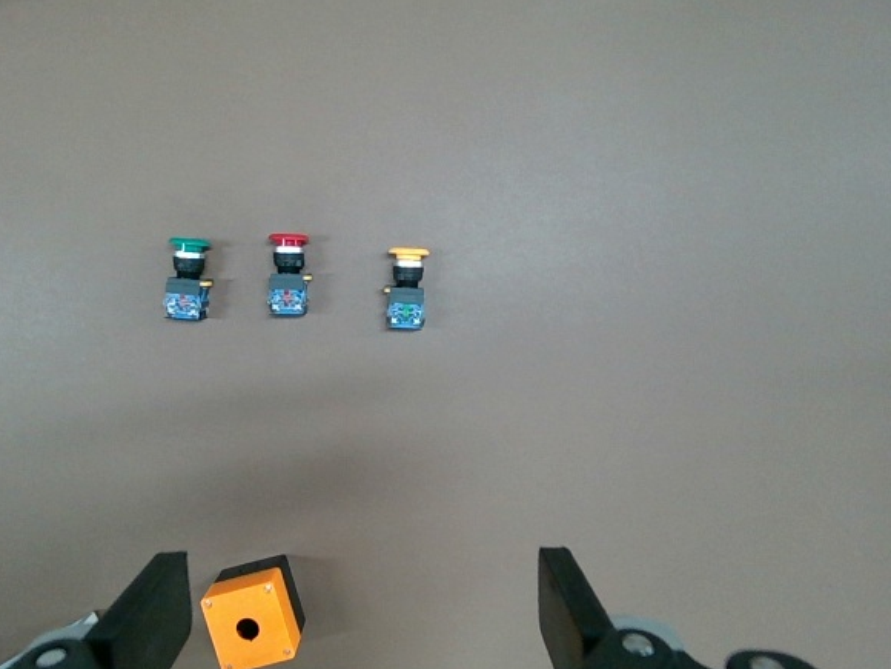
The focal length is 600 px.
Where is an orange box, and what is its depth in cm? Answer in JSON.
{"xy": [251, 606], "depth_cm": 55.6}
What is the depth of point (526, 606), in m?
0.616
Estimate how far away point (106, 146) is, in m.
0.582
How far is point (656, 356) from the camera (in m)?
0.593
